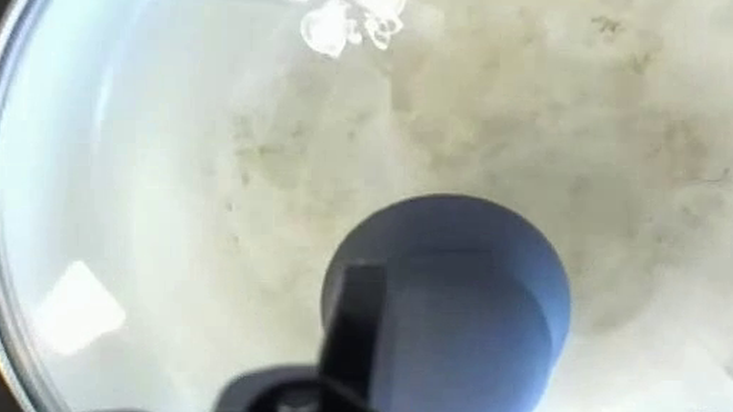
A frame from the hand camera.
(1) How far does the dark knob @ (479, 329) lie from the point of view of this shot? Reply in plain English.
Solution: The camera is separated from the dark knob @ (479, 329) by 9.8 in.
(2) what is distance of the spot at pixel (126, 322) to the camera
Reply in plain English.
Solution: The distance between the lens and the spot at pixel (126, 322) is 15.6 in.
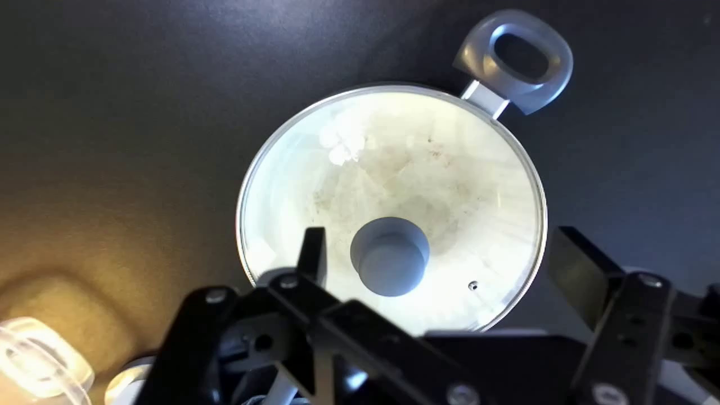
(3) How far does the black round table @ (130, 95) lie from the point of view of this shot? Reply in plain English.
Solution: The camera is separated from the black round table @ (130, 95) by 15.3 in.
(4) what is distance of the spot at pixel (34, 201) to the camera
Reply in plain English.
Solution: The distance between the lens and the spot at pixel (34, 201) is 17.2 in.
